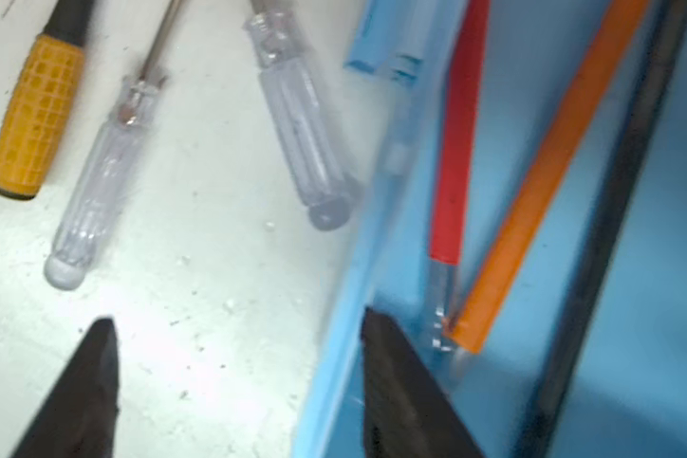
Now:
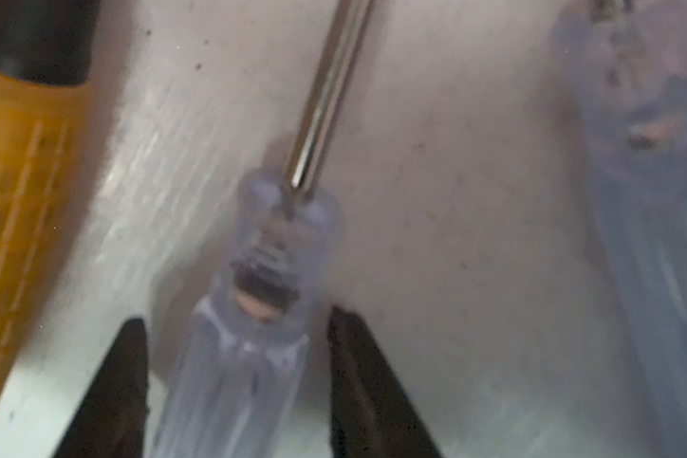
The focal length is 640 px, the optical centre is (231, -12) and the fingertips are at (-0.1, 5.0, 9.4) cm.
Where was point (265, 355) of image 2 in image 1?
[128, 139]
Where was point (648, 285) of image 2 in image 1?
[281, 109]
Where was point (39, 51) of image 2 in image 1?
[69, 33]
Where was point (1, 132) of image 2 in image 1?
[54, 57]
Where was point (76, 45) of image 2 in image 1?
[82, 33]
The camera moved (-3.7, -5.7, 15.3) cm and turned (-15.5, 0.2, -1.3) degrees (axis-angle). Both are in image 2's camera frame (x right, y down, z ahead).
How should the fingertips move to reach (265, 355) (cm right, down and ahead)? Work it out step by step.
Match in image 1: (128, 139)
Lens distortion: small
With the camera's turn undone = (128, 139) rotated by (15.5, -0.2, 1.3) degrees = (127, -39)
Parallax in y = -39 - 355 = -394 px
Pixels from centre = -39 - (-12) = -27 px
Depth = (focal length * move down - pixels from centre * move ahead) / parallax = (640 * (-5.7) - (-27) * 15.3) / (-394) = (-3648 - (-413.1)) / (-394) = -3234.9 / (-394) = 8.2 cm
Right of the camera ≈ 0.5 cm
Down from the camera ≈ 4.4 cm
From the fingertips = (right, down, depth) - fingertips = (0.5, 4.4, 8.2) - (-0.1, 5.0, 9.4) = (0.6, -0.6, -1.2) cm
Would closing now pinch that exact spot? maybe
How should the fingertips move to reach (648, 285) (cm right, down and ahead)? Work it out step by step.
Match in image 1: (281, 109)
Lens distortion: small
With the camera's turn undone = (281, 109) rotated by (15.5, -0.2, 1.3) degrees = (277, -65)
Parallax in x = 277 - 648 = -371 px
Pixels from centre = 277 - 231 = 46 px
Depth = (focal length * move right - pixels from centre * move ahead) / parallax = (640 * (-3.7) - 46 * 15.3) / (-371) = (-2368 - 703.8) / (-371) = -3071.8 / (-371) = 8.3 cm
Right of the camera ≈ 5.4 cm
Down from the camera ≈ 3.6 cm
From the fingertips = (right, down, depth) - fingertips = (5.4, 3.6, 8.3) - (-0.1, 5.0, 9.4) = (5.5, -1.4, -1.1) cm
Would closing now pinch that exact spot? no
